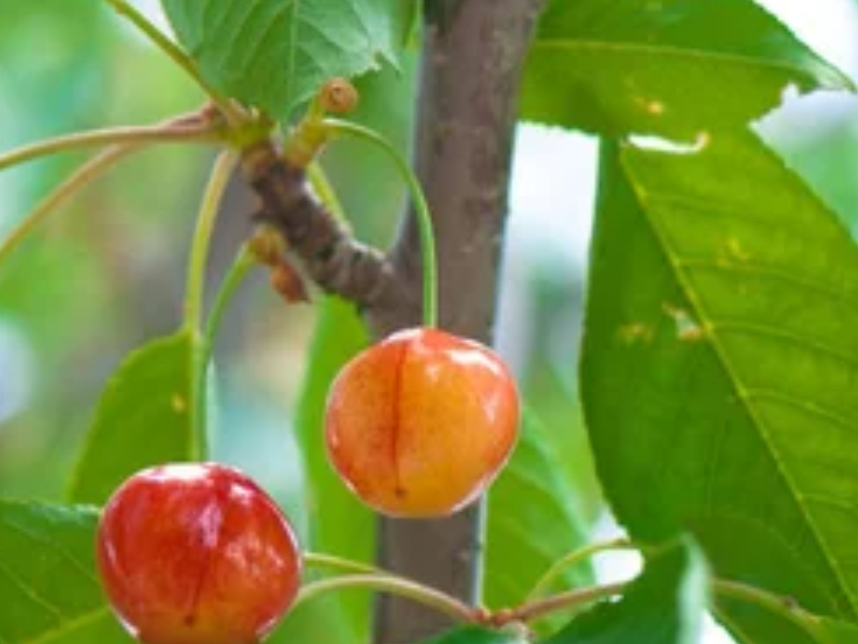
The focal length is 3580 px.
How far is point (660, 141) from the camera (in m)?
0.438
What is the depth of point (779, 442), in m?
0.424
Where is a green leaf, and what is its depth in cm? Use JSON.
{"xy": [765, 404], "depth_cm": 42.5}
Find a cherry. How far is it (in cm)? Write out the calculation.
Location: (197, 561)
Edge pixels: (113, 498), (278, 621)
Span in the image = √((278 − 113)² + (621 − 498)²) = 206 px
Physical span ≈ 2.2 cm
Depth = focal length × physical span / span in the image = 3580 × 2.2 / 206 = 38.2 cm
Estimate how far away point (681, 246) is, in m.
0.436
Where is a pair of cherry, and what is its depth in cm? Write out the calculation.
Location: (243, 540)
Edge pixels: (117, 610), (506, 369)
Span in the image = √((506 − 117)² + (610 − 369)²) = 458 px
Physical span ≈ 4.9 cm
Depth = focal length × physical span / span in the image = 3580 × 4.9 / 458 = 38.3 cm
